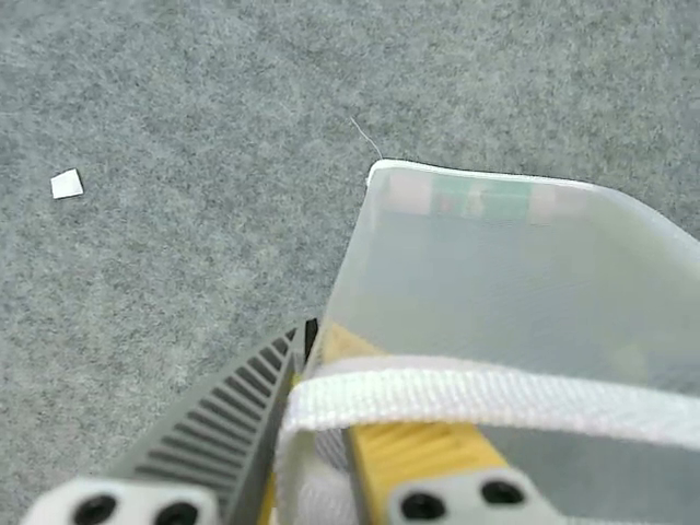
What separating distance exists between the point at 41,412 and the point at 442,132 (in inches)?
10.36

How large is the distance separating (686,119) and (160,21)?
29.6 centimetres

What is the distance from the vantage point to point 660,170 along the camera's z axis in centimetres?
29.0

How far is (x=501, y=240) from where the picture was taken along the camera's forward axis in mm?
206

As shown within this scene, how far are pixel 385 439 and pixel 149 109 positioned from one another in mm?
235

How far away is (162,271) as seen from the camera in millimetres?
265

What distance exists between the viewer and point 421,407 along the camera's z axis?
0.068 metres

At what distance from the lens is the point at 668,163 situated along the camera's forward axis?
0.954 feet

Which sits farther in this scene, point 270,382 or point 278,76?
point 278,76

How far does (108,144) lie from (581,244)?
0.752ft

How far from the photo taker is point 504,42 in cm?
27.1

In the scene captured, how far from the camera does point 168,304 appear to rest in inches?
10.53

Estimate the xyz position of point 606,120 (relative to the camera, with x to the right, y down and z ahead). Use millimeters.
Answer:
(152, -77, 284)

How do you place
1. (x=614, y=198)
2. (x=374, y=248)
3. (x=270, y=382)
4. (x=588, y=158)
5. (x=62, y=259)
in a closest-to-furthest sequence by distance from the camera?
(x=270, y=382) → (x=374, y=248) → (x=614, y=198) → (x=62, y=259) → (x=588, y=158)

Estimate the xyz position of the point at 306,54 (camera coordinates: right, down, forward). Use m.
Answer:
(-0.017, -0.105, 0.260)

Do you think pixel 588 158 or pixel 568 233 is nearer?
pixel 568 233

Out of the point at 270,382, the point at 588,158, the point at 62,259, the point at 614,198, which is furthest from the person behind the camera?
the point at 588,158

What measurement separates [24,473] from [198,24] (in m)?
0.254

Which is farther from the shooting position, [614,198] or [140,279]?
[140,279]

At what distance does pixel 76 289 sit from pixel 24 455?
96mm

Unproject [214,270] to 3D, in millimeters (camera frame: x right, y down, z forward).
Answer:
(-67, 8, 268)

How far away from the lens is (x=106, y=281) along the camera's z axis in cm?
26.3

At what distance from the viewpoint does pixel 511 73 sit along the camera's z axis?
0.898ft
